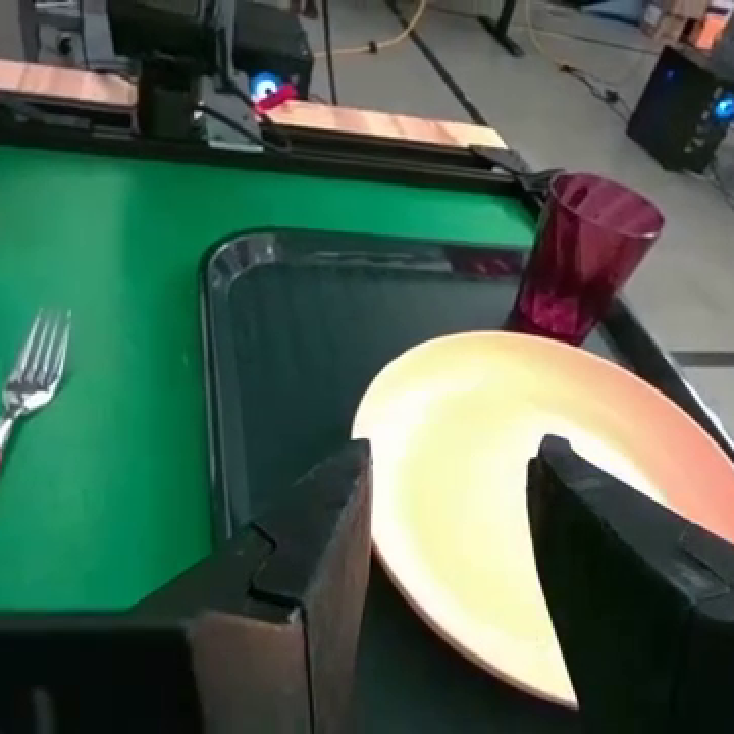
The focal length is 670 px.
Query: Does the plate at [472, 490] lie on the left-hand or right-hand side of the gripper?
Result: right
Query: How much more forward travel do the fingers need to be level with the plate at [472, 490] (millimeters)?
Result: 247 mm
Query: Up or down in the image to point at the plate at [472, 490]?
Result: down
